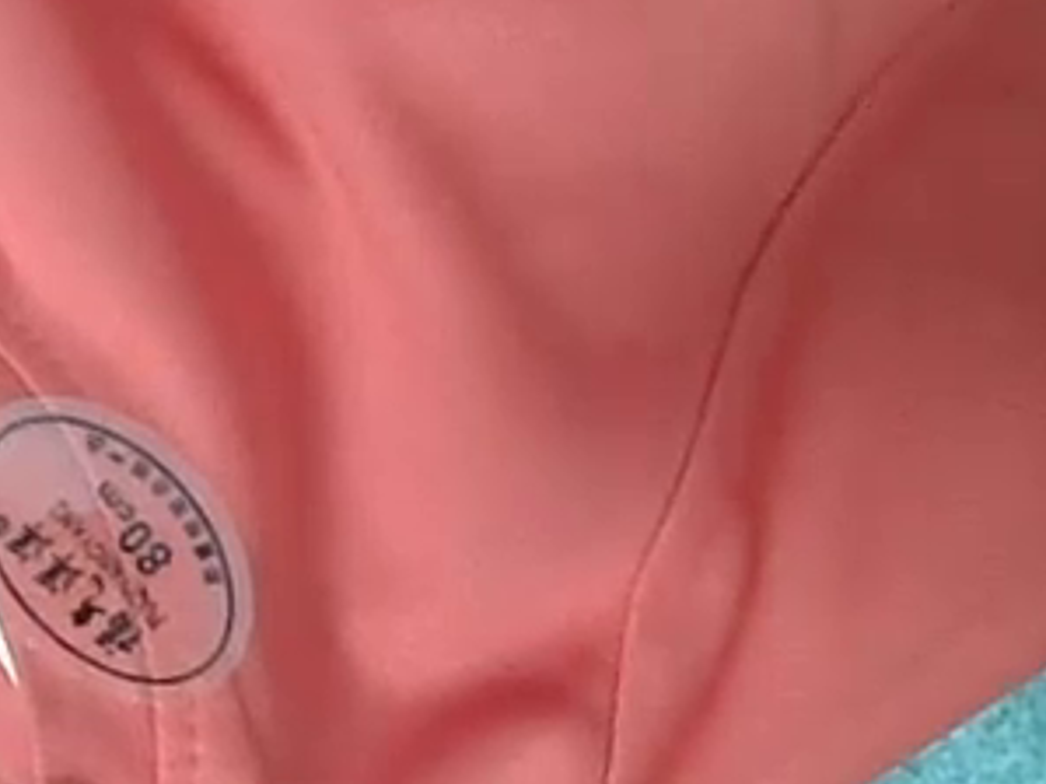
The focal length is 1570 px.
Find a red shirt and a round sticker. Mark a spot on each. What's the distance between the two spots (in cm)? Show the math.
Red shirt: pixel (460, 302), depth: about 18.1 cm
Round sticker: pixel (113, 544), depth: about 17.1 cm
Offset in the image plane: about 4.7 cm
Depth offset = 18.1 - 17.1 = 1.0 cm
Straight-line distance = sqrt(offset in the image plane^2 + depth offset^2) = sqrt(4.7^2 + 1.0^2) = 4.8 cm
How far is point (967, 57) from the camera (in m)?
0.186
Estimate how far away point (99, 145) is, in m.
0.172
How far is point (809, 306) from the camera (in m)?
0.194
